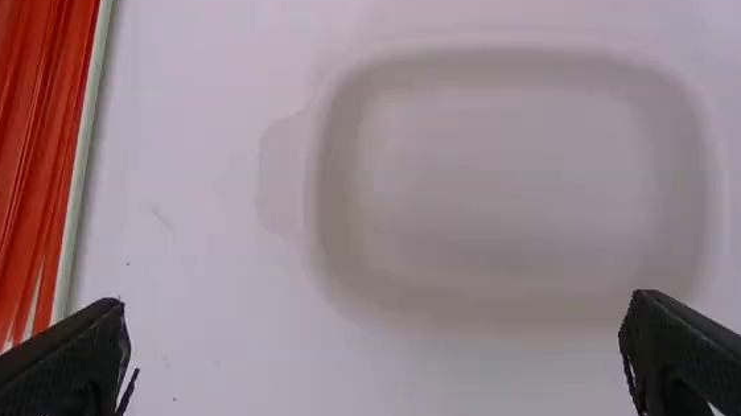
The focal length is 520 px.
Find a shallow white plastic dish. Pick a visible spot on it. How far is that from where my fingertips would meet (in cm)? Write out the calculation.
Where the fingertips would meet: at (379, 324), depth ≈ 9.5 cm
Shallow white plastic dish: at (498, 180), depth ≈ 28.0 cm
Forward = object depth - fingertip depth = 28.0 - 9.5 = 18.5 cm
Right of the fingertips ≈ 6.6 cm
Down from the fingertips ≈ -1.0 cm
Straight-line distance = √(forward² + right² + down²) = √(18.5² + 6.6² + (-1.0)²) = 19.7 cm
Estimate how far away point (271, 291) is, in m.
0.29
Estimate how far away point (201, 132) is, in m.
0.31
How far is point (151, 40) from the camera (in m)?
0.32
